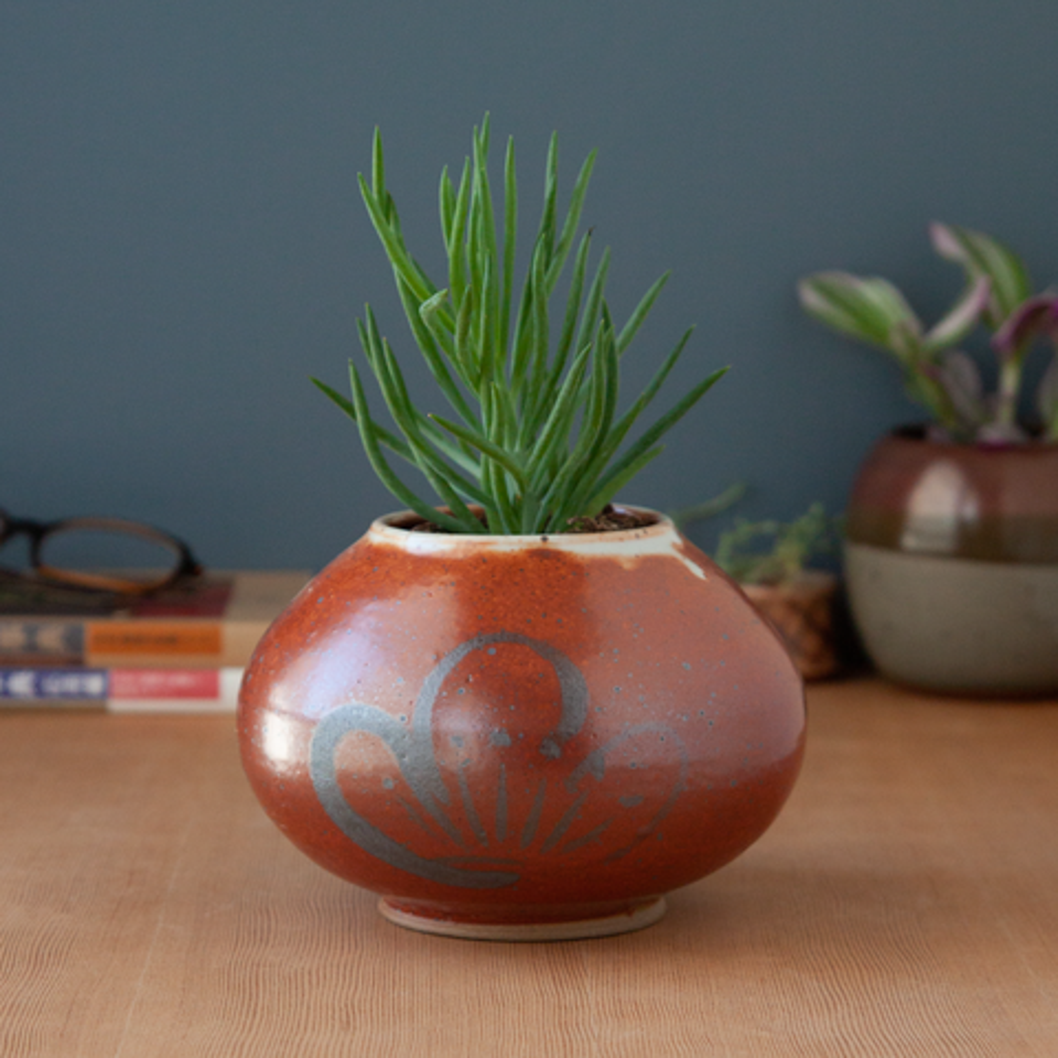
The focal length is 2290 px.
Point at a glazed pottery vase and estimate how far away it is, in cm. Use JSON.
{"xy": [521, 728], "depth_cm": 56.6}
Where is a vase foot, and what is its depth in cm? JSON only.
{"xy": [527, 929], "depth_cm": 60.7}
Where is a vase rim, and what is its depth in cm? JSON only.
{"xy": [523, 541], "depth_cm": 58.7}
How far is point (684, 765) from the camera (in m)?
0.574
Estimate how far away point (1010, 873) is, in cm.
68.6
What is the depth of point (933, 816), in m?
0.752
